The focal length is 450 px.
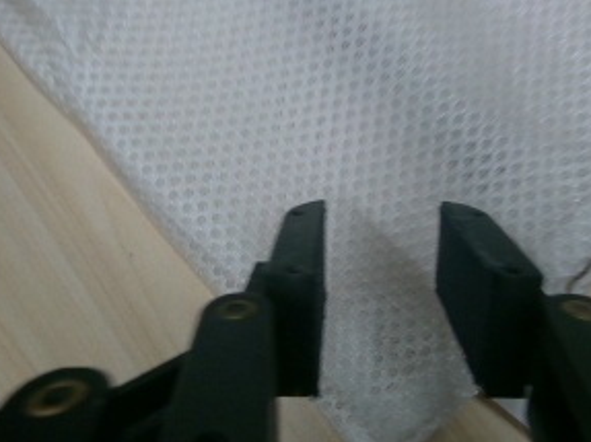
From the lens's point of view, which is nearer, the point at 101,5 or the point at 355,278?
the point at 355,278

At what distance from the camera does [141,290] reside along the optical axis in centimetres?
13.8

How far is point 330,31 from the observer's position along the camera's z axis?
13.3 cm

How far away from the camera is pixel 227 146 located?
0.136m

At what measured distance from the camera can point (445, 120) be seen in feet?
0.406

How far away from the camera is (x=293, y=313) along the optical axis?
7.5cm

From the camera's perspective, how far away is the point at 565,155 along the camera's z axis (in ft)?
0.380

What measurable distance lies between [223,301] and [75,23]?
0.123m

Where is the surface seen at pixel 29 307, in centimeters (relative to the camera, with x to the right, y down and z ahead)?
(-8.0, 2.6, 14.5)

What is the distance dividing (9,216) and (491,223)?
0.143 m

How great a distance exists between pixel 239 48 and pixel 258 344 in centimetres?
10.4

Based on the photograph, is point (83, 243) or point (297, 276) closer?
point (297, 276)

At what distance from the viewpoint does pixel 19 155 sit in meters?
0.152

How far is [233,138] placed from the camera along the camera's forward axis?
13.6cm

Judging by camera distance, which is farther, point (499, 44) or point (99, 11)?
point (99, 11)

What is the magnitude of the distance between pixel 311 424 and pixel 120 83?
117 millimetres

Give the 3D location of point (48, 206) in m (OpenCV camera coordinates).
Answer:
(-0.076, -0.005, 0.147)

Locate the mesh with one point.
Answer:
(402, 89)
